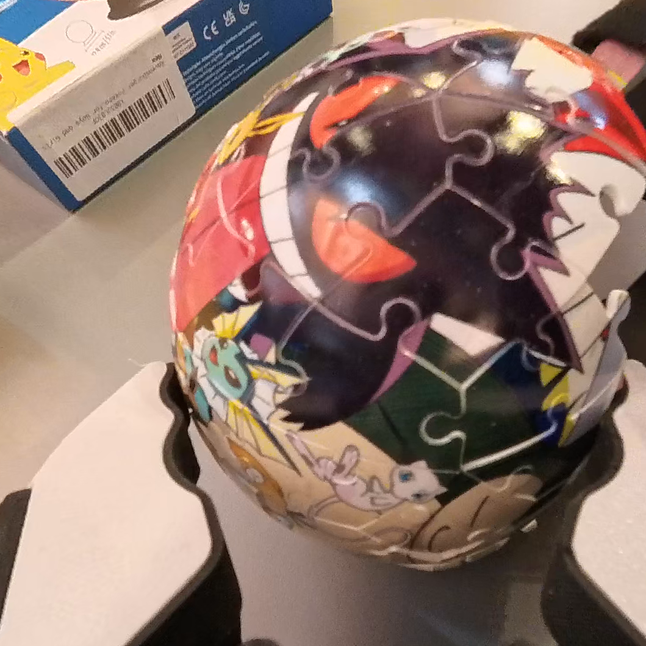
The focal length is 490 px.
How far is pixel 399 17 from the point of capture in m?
0.319

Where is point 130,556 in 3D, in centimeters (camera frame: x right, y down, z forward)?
(-2.7, 3.4, 7.1)

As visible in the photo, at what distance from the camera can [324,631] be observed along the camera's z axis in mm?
164

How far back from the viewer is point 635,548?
6.1 cm

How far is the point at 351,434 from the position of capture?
83mm

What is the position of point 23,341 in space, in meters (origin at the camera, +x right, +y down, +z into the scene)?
(-0.127, 0.012, 0.238)

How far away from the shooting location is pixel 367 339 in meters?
0.080

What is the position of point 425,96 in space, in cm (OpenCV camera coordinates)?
(1.9, -3.7, 8.6)

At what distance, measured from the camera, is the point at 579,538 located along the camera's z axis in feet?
0.210

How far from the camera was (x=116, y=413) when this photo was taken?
105 millimetres

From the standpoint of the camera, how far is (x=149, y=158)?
284mm

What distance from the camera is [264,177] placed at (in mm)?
93
